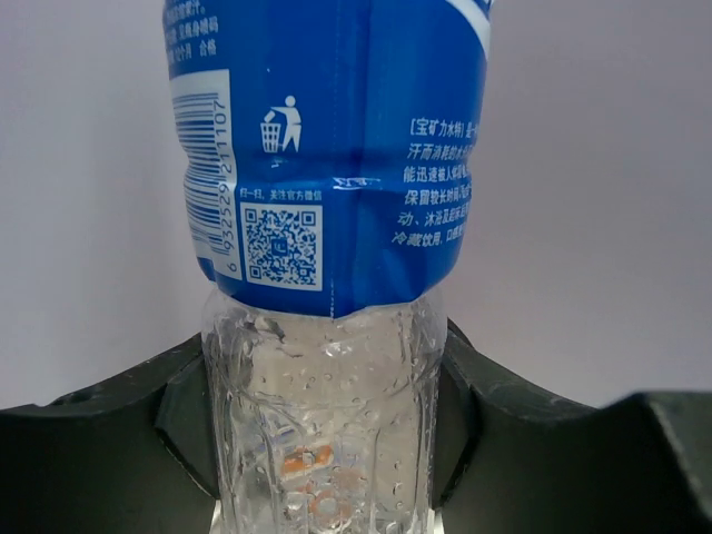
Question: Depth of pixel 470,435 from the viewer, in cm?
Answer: about 7.4 cm

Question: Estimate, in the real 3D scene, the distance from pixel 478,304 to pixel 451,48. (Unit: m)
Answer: about 0.396 m

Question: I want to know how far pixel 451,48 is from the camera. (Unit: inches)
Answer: about 3.0 in

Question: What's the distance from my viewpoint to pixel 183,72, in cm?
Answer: about 8.0 cm

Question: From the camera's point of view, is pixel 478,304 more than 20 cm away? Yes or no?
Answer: yes

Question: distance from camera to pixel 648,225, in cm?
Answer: about 30.5 cm

